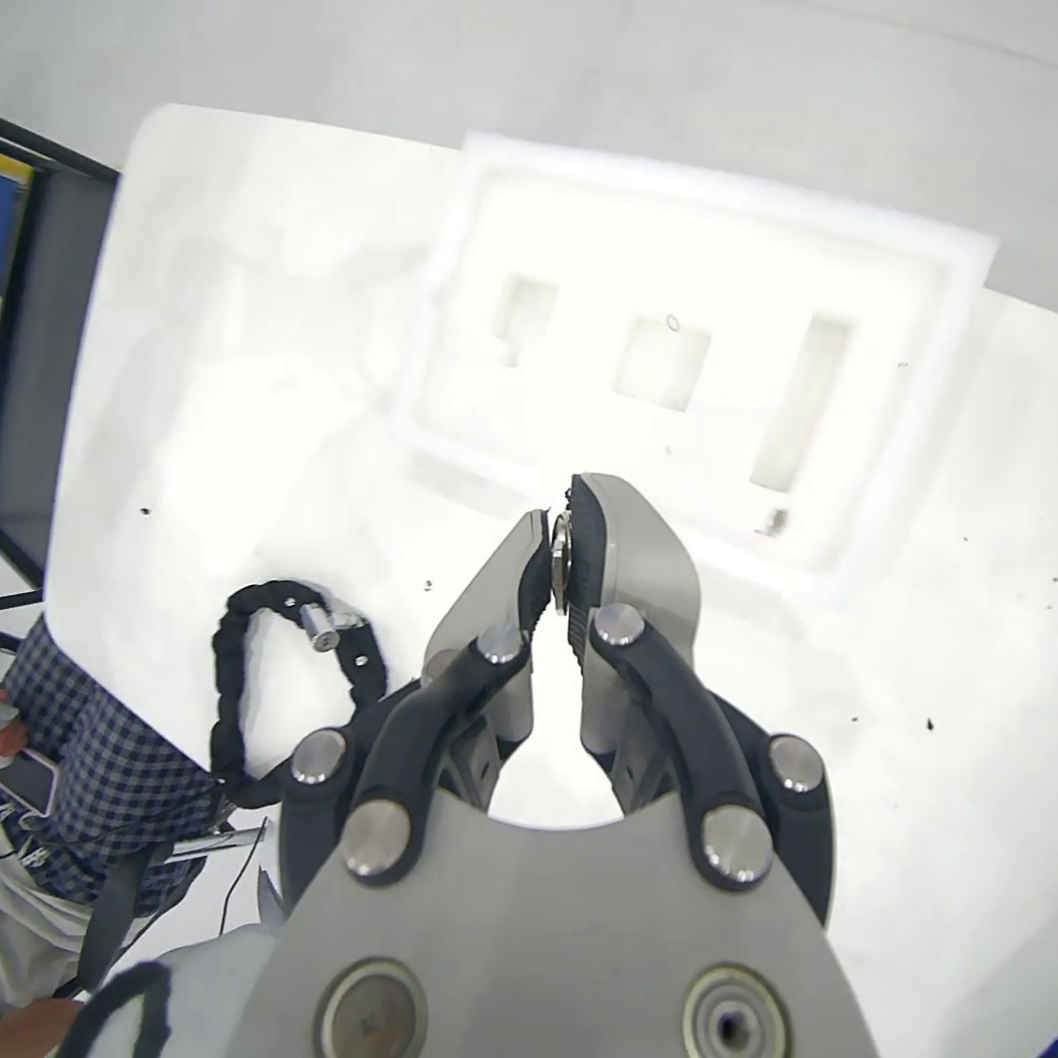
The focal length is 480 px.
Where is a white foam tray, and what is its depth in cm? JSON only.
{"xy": [950, 332], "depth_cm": 23.7}
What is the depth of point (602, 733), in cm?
9.3
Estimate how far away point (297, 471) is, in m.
0.401
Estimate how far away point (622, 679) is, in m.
0.081
